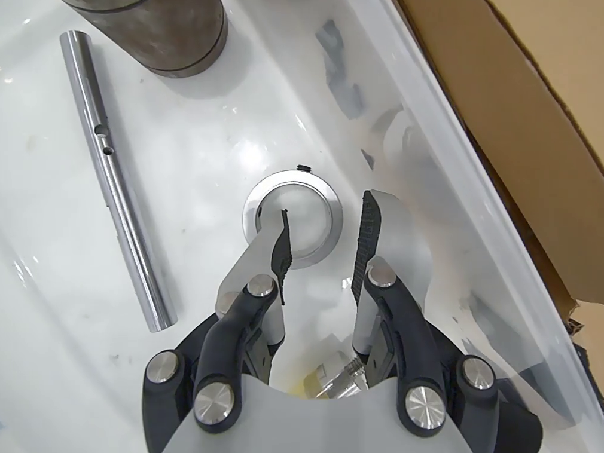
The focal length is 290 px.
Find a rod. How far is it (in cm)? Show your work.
Location: (116, 182)
Edges: (70, 31), (162, 329)
Span in the image = sqrt((162 - 70)^2 + (329 - 31)^2) = 312 px
Actual span: about 15.5 cm
Distance from the camera = focal length * actual span / span in the image = 290 * 15.5 / 312 = 14.4 cm
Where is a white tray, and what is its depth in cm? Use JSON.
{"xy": [444, 235], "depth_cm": 9.0}
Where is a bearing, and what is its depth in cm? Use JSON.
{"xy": [145, 3], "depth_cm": 9.2}
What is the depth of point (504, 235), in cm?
6.6
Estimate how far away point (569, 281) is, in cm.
9.3
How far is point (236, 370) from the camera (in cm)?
6.6
